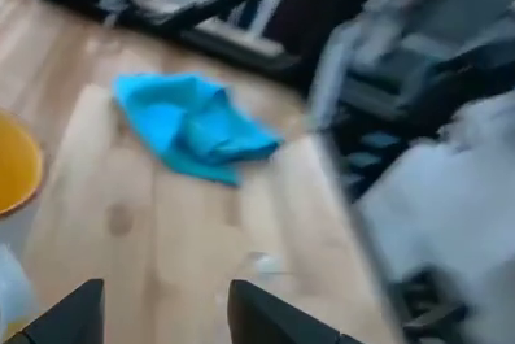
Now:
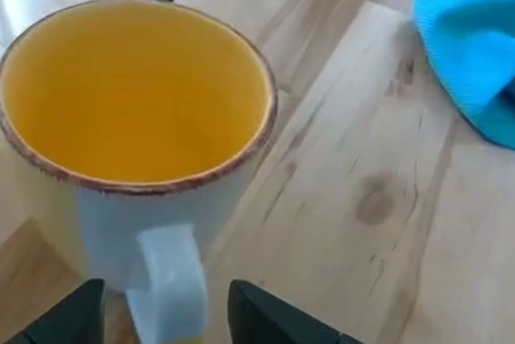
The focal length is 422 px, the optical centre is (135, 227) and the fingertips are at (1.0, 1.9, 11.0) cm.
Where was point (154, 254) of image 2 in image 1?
out of view
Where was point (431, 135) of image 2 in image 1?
[144, 171]
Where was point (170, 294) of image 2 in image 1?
[9, 297]
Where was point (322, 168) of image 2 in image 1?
[80, 202]
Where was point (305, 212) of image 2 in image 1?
[76, 234]
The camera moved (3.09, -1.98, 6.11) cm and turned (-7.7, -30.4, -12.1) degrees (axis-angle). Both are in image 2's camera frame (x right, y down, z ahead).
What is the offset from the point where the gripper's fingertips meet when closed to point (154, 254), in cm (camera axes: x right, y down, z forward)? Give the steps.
Same point in image 1: out of view, so can't triangulate
Estimated depth ≈ 11.3 cm
Right of the camera = (x − centre x) × depth ÷ focal length = (154 − 135) × 11.3 ÷ 422 = 0.5 cm
Down from the camera = (y − centre y) × depth ÷ focal length = (254 − 227) × 11.3 ÷ 422 = 0.7 cm
Offset = (right, down, depth) − fingertips = (0.5, 0.7, 11.3) − (1.0, 1.9, 11.0) = (-0.5, -1.2, 0.3) cm
If I closed now, would that point be between the fingertips? maybe
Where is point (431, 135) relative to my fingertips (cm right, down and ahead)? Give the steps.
Same point in image 1: (144, 171)
Lens distortion: small, but the shift is too small to rely on once the turn is undone
Estimated depth ≈ 27.4 cm
Right of the camera ≈ 19.5 cm
Down from the camera ≈ -6.1 cm
Offset = (right, down, depth) − fingertips = (19.5, -6.1, 27.4) − (1.0, 1.9, 11.0) = (18.5, -8.0, 16.4) cm
If I closed now, would that point be between the fingertips? no
